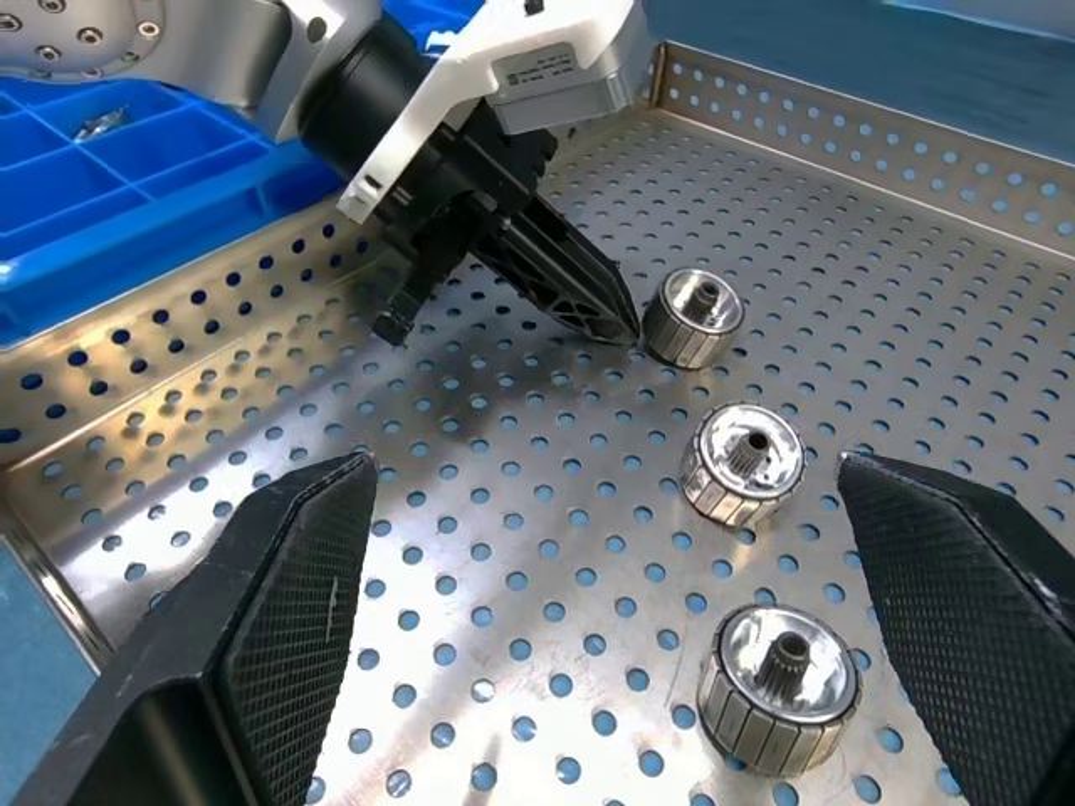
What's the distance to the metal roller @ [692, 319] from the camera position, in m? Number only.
0.26

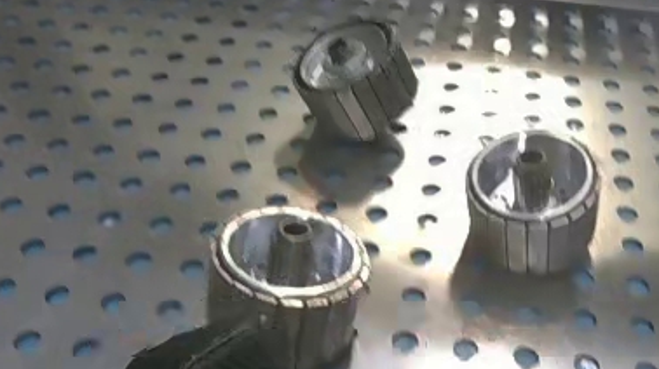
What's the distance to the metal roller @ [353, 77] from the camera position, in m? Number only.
0.21

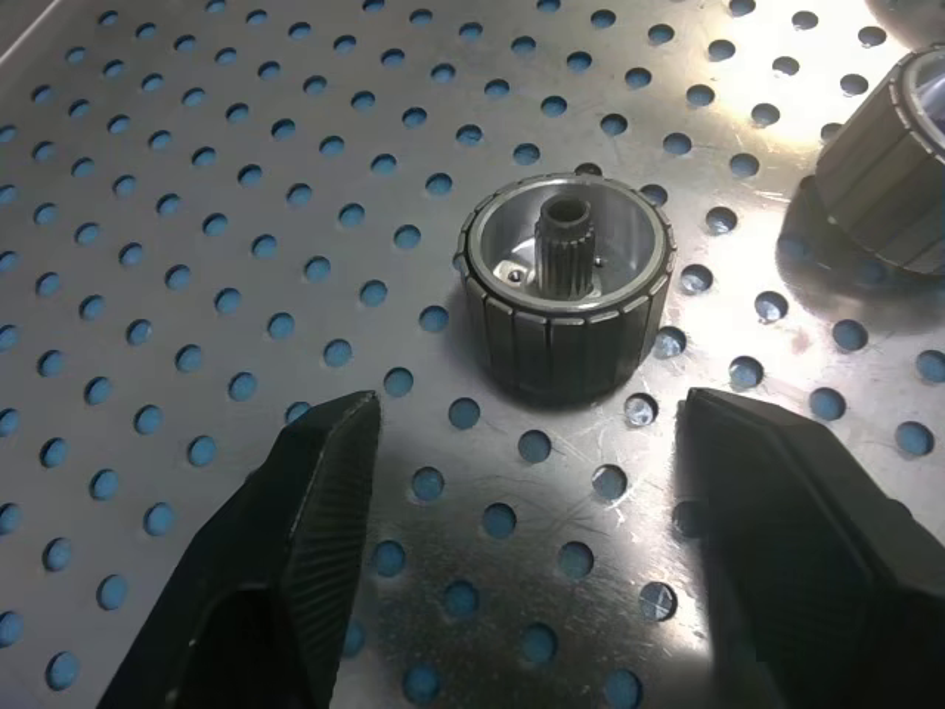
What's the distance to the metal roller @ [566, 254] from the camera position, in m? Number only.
0.09

